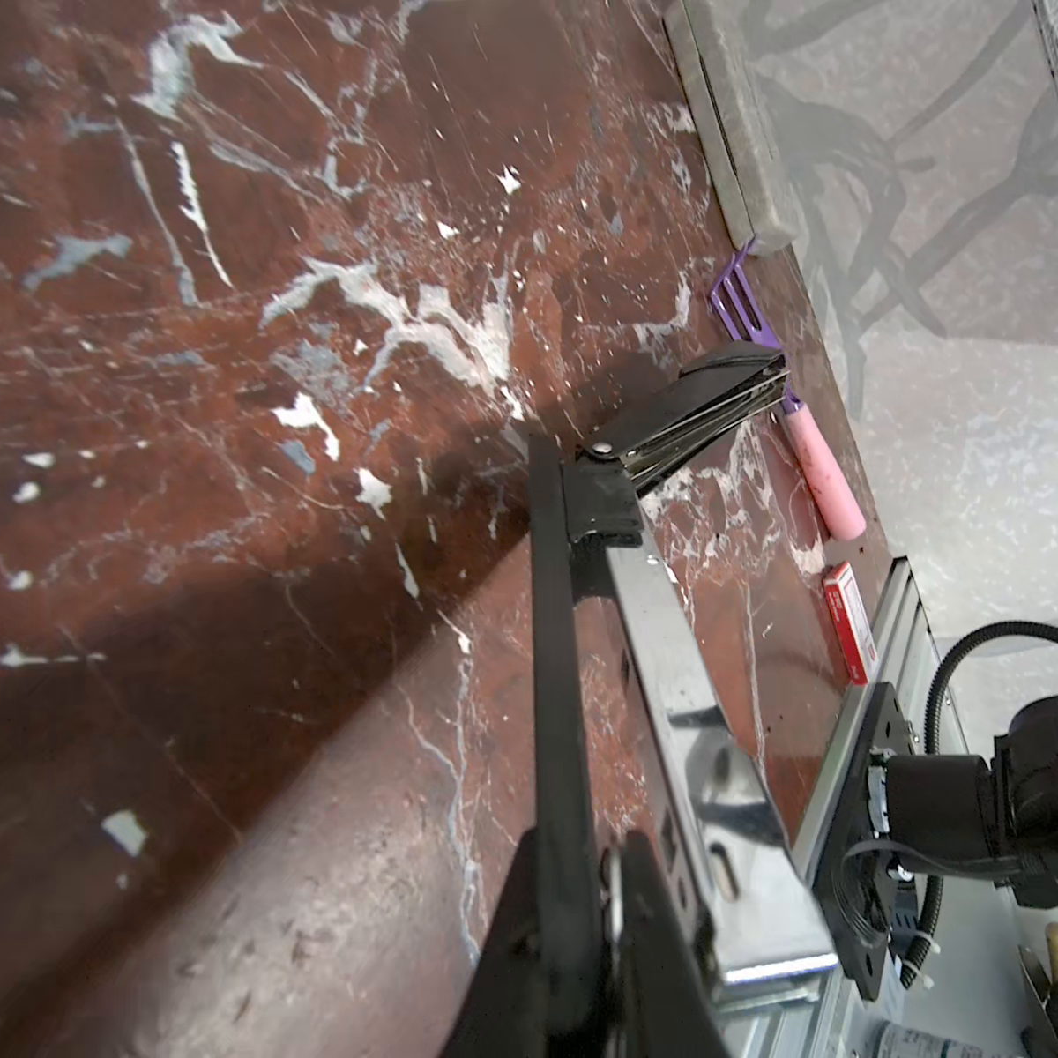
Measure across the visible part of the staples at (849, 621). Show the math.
Real span ~ 7.9 cm
Opposite edges: (833, 567), (868, 683)
Span in the image = sqrt((868 - 833)**2 + (683 - 567)**2) = 121 px
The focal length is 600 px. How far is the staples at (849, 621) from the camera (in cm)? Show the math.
Depth = focal length * real span / span in the image = 600 * 7.9 / 121 = 39.2 cm
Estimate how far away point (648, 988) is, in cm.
6.4
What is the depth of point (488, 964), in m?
0.068
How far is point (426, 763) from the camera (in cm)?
15.3
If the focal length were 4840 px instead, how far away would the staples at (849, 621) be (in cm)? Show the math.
Depth = focal length * real span / span in the image = 4840 * 7.9 / 121 = 316.0 cm
